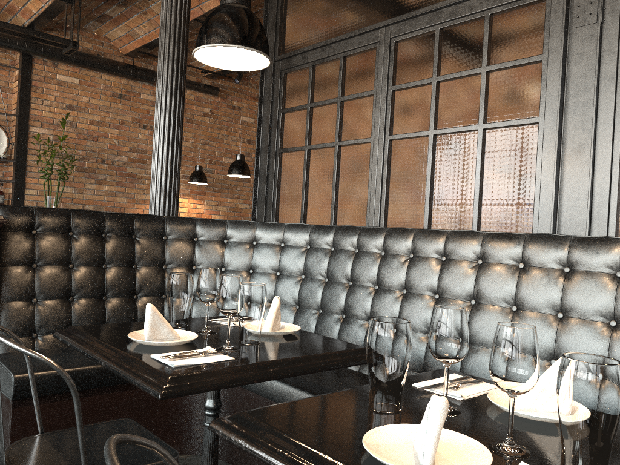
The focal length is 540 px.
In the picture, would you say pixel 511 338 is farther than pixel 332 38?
No

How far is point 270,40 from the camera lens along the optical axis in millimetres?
4234

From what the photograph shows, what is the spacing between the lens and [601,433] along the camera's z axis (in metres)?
0.90

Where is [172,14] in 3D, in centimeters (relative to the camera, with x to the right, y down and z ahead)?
(-94, -150, 369)

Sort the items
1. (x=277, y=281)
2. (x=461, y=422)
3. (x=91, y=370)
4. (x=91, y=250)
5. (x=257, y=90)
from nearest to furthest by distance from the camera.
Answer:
(x=461, y=422) → (x=91, y=370) → (x=91, y=250) → (x=277, y=281) → (x=257, y=90)

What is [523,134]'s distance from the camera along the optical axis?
2653mm

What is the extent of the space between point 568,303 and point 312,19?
278 centimetres

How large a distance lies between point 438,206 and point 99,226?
1885mm

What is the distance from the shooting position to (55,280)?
9.06 ft

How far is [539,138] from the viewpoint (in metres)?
2.58

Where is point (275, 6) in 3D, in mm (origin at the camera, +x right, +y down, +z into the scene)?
(-264, -1744, 4140)

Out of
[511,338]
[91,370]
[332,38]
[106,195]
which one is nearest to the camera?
[511,338]

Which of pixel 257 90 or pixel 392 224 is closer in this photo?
pixel 392 224

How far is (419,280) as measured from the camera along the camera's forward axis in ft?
8.12

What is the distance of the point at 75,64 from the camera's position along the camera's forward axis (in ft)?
22.6

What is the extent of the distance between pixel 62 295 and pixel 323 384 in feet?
4.79

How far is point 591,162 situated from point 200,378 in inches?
75.5

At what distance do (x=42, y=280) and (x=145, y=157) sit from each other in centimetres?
533

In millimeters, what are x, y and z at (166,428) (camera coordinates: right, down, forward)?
(-714, 977, 2677)

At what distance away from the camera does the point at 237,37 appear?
186 cm

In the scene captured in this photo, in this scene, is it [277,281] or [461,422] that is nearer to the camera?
[461,422]

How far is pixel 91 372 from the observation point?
240 cm

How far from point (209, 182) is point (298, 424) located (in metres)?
7.67
